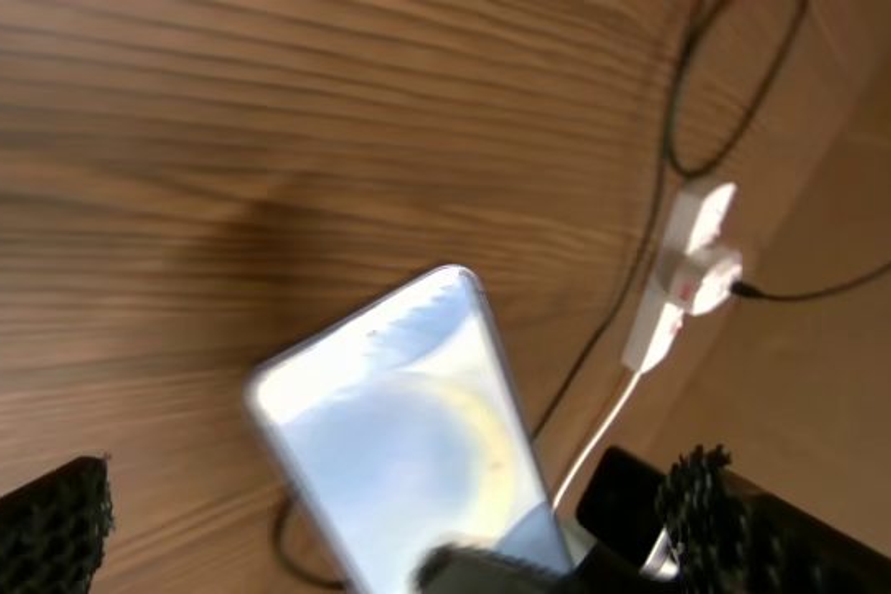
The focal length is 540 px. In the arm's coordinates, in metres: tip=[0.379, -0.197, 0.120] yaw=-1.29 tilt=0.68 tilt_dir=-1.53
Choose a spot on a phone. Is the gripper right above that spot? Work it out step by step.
Phone: at (381, 403)
Where the gripper would land: (133, 224)
Offset right in the picture ≈ 0.035 m
Offset up in the picture ≈ -0.033 m
Picture right, in the arm's axes = (cos(yaw), sin(yaw)) = (cos(-1.29), sin(-1.29)) = (0.277, -0.961)
Picture up, in the arm's axes = (-sin(yaw), cos(yaw)) = (0.961, 0.277)
Move = offset right × picture right + offset up × picture up = 0.035 × (0.277, -0.961) + (-0.033) × (0.961, 0.277) = (-0.022, -0.043) m
New position = tip + move = (0.379, -0.197) + (-0.022, -0.043) = (0.357, -0.240) m
Distance to move = √((-0.022)² + (-0.043)²) = 0.048 m
Lined up (within 0.02 m)? 0.048 ≥ 0.02, so no
